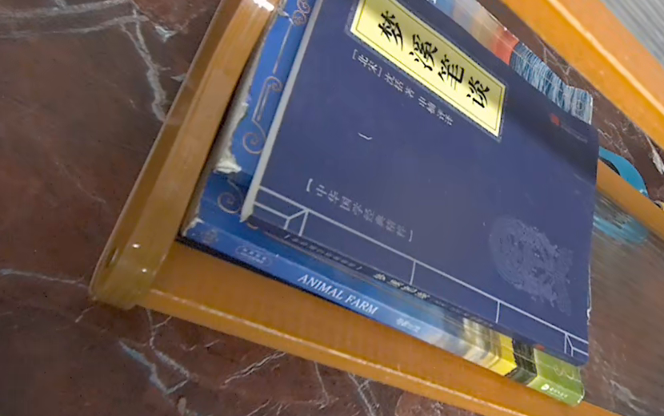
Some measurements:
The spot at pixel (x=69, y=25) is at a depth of 22.3cm.
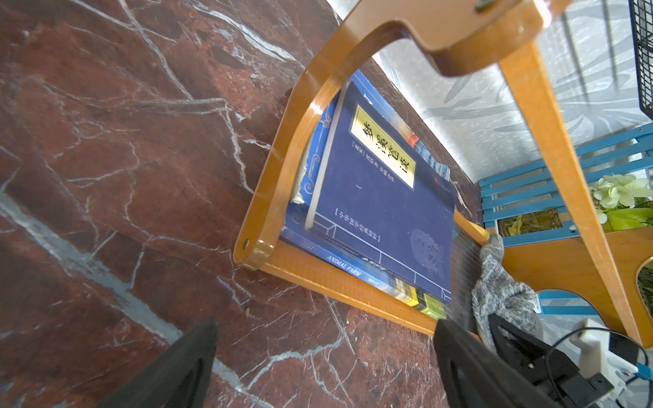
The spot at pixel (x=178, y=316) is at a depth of 12.2cm.
